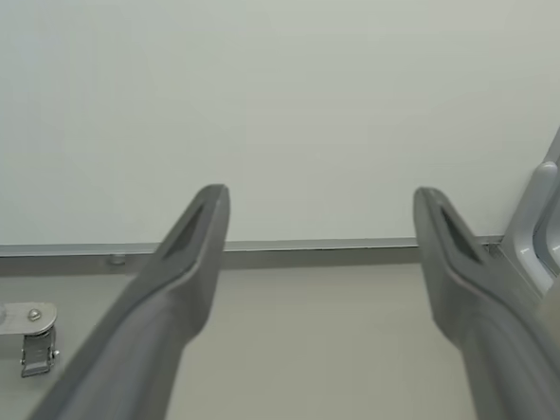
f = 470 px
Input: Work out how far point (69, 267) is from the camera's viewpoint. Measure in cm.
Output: 74.5 centimeters
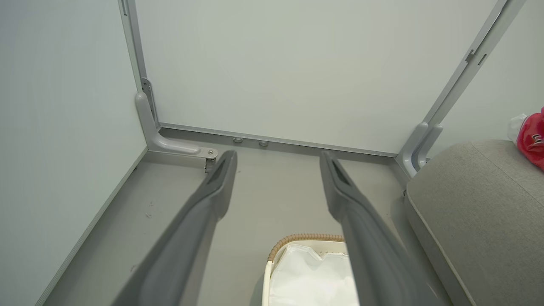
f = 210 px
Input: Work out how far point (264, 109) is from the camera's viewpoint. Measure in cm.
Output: 71.0 centimeters
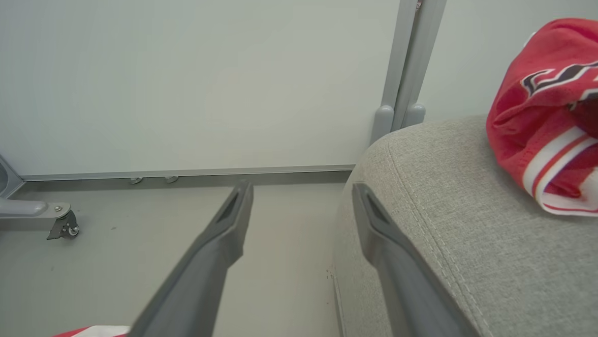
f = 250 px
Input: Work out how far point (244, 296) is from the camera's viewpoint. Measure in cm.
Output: 46.5 centimeters
